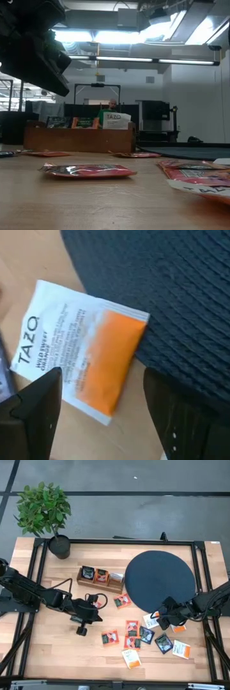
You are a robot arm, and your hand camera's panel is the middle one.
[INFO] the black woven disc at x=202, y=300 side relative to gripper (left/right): right
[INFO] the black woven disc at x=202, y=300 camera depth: 9.8cm
